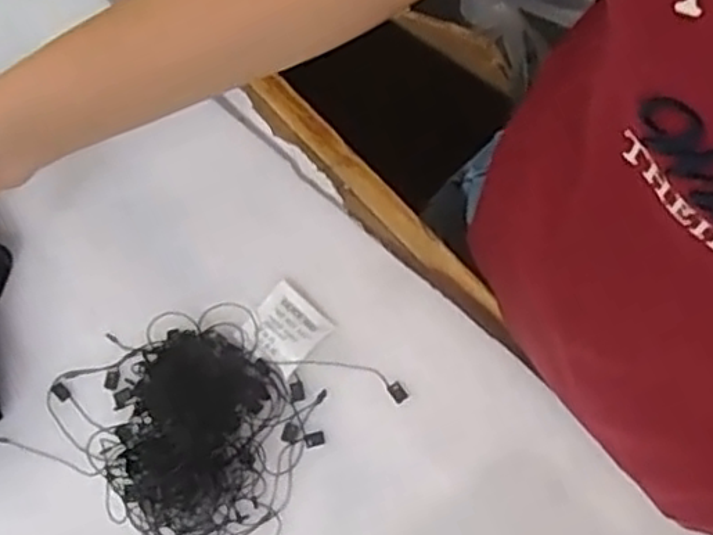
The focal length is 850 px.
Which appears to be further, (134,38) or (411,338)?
(411,338)

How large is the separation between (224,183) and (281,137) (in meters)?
0.04

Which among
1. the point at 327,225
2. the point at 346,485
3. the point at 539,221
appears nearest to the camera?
the point at 539,221

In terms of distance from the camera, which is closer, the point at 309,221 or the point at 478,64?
the point at 309,221

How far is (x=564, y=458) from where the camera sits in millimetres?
425

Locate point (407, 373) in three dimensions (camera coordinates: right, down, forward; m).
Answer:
(0.027, 0.056, 0.445)

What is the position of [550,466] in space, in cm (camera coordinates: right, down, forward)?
(9.8, 10.0, 42.6)

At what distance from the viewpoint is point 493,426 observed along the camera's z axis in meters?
0.43

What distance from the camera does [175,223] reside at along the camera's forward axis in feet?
1.61

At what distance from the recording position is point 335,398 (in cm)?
44.7

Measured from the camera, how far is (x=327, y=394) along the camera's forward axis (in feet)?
1.47

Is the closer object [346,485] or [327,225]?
[346,485]

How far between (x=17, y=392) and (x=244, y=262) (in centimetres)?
14.6

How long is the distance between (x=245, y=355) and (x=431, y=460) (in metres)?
0.11

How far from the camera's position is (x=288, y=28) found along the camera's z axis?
414 millimetres

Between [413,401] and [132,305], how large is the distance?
0.547 feet

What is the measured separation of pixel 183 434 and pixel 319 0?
22.7 cm

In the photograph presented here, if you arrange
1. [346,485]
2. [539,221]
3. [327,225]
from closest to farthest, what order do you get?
[539,221], [346,485], [327,225]

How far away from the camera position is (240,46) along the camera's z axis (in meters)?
0.42

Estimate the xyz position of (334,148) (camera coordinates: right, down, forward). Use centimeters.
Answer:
(-1.3, -6.9, 50.5)

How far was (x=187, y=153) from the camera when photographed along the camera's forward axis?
50.2 centimetres

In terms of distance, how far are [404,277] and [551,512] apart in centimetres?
14.3

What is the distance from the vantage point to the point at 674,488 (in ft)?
1.19
